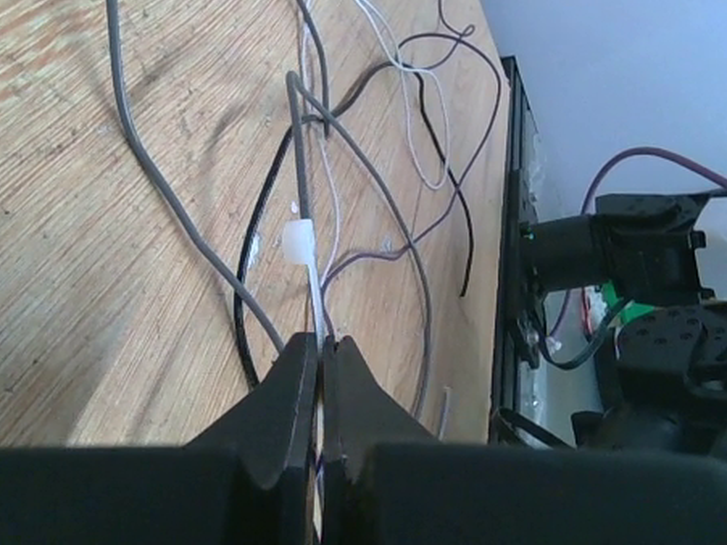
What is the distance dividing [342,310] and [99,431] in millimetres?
134

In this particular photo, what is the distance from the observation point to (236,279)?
0.19 metres

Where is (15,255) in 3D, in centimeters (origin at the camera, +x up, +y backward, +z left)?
(0.4, -13.1, 7.5)

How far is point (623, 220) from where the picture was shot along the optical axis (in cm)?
51.5

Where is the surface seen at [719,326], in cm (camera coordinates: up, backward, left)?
(-3.1, -37.8, -20.6)

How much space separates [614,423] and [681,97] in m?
0.58

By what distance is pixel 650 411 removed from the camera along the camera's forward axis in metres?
0.35

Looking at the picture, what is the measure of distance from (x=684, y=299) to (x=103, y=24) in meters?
0.46

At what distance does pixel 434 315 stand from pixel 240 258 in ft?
0.60

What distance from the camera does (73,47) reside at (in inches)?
6.15

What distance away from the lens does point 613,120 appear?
82.1 centimetres

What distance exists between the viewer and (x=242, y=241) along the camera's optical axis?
0.21 meters

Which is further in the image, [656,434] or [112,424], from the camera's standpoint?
[656,434]

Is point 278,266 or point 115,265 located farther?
point 278,266

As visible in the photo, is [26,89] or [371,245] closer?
[26,89]

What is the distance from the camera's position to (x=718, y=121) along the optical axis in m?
0.80

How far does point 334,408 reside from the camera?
3.73 inches
